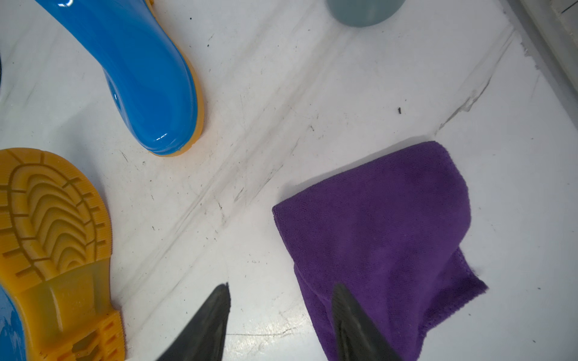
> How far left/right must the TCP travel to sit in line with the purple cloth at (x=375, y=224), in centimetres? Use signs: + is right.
+7.3
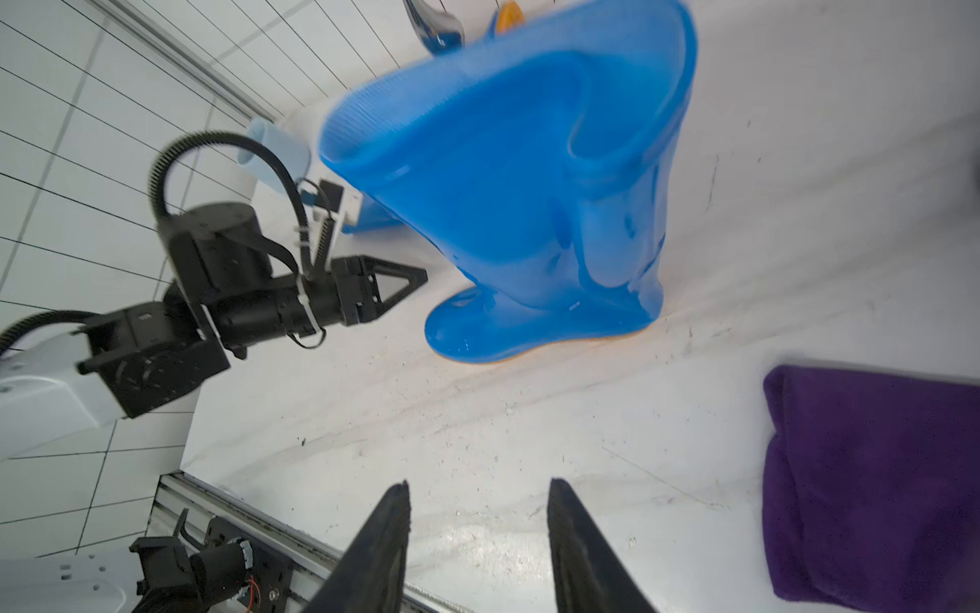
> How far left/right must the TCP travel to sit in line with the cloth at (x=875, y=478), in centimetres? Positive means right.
+26.1
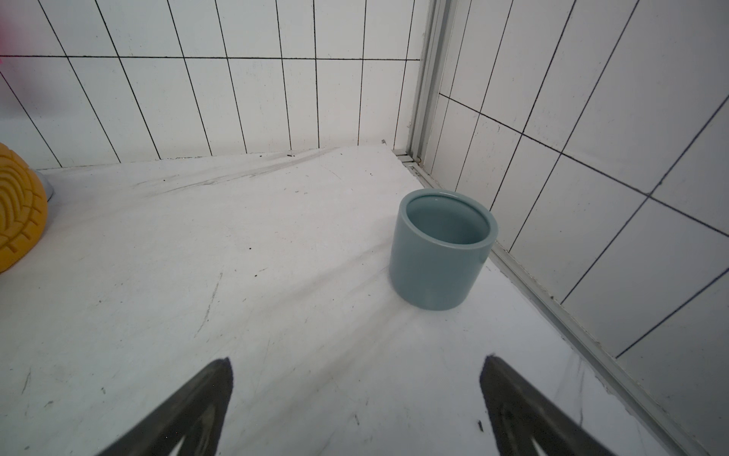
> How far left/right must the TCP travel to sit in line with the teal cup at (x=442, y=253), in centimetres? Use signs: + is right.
+6.1
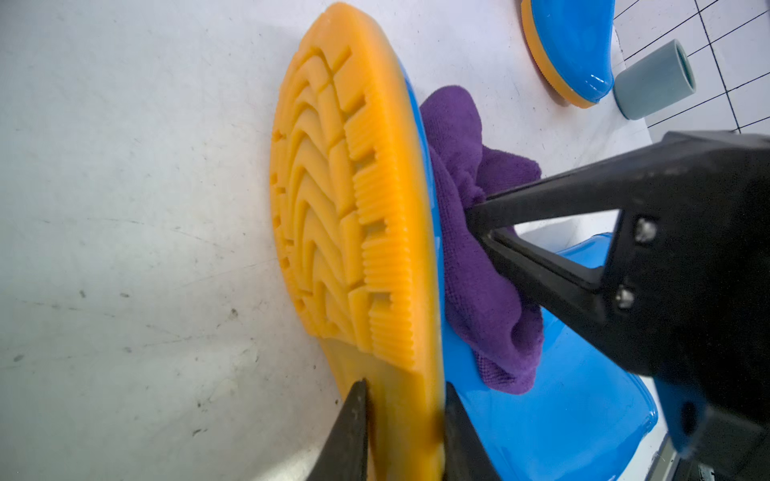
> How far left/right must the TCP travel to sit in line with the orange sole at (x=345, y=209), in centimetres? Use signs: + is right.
-1.2
